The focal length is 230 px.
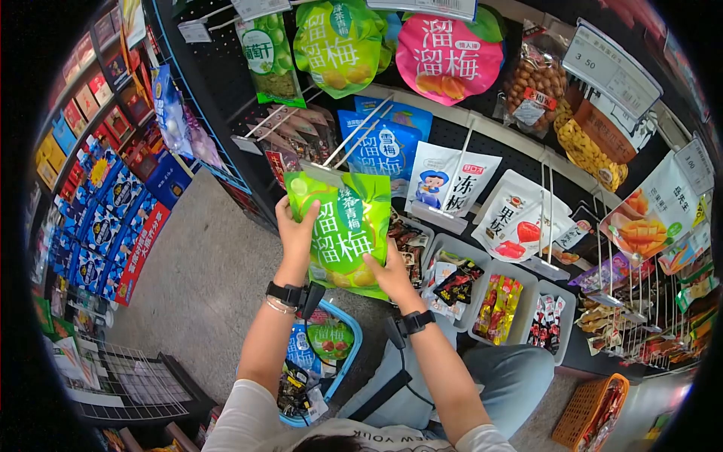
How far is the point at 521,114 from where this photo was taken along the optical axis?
29.2cm

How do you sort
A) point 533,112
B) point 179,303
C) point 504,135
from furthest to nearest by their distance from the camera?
point 179,303 → point 504,135 → point 533,112

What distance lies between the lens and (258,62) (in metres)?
0.318

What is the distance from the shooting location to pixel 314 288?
398 millimetres

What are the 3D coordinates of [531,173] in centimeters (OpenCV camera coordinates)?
(39.0, -13.4, 48.8)

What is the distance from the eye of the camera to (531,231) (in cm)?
42.7

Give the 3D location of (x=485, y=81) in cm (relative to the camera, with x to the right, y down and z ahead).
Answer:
(15.7, -21.2, 26.5)

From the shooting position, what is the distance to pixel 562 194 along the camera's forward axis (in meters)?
0.460

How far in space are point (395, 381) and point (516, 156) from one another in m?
0.586

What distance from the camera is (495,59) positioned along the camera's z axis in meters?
0.230

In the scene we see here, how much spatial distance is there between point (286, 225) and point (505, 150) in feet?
1.711

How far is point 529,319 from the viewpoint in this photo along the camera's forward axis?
2.248 feet

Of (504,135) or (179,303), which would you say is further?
(179,303)

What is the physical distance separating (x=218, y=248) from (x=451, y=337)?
119.4cm

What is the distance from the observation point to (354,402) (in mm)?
451

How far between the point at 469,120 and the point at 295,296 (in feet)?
1.599

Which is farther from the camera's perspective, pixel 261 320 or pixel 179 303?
pixel 179 303

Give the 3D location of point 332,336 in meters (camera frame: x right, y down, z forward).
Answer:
(-0.151, 0.369, 0.708)

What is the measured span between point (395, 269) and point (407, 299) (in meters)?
0.056

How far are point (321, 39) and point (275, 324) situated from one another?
16.90 inches

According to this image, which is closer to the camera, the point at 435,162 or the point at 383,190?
the point at 383,190

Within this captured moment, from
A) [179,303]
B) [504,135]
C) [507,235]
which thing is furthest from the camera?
[179,303]

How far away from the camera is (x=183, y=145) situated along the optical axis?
32.4 centimetres
